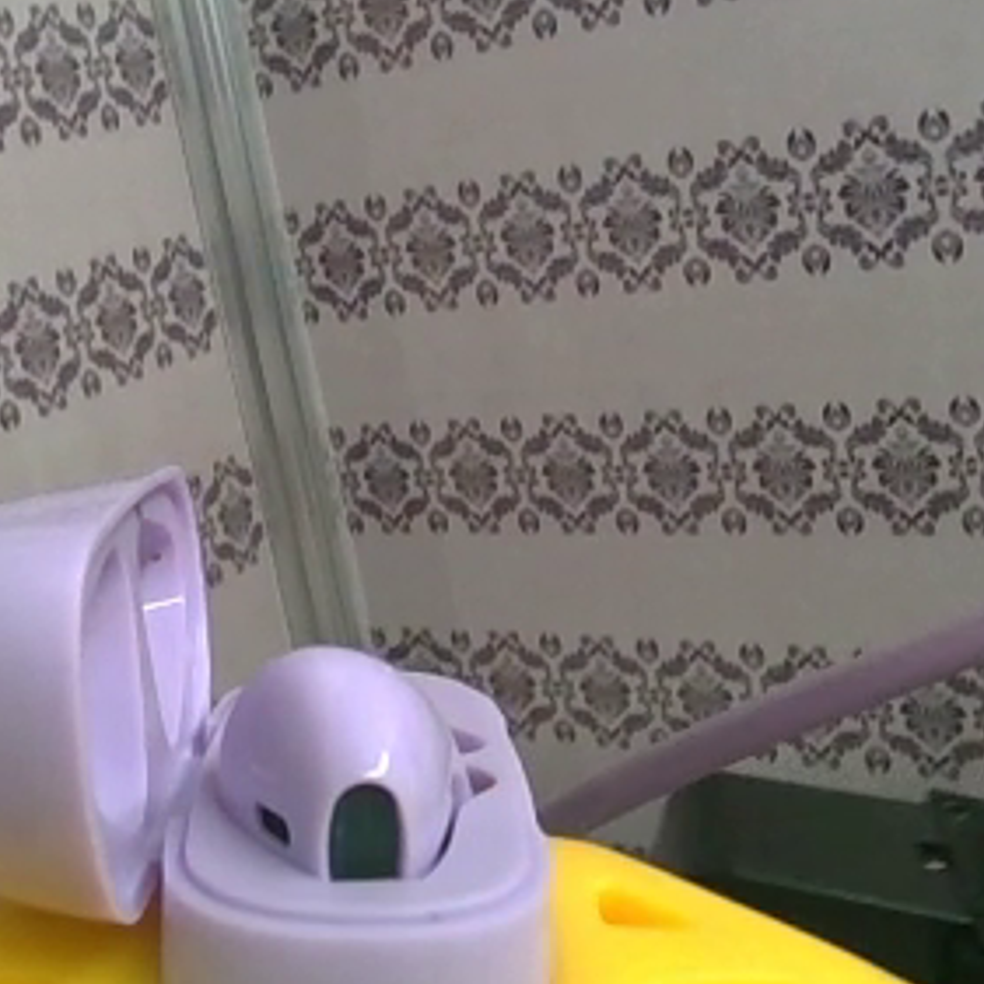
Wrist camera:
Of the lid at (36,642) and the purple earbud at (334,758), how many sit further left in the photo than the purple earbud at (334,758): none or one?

one

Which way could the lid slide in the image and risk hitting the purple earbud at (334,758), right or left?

right

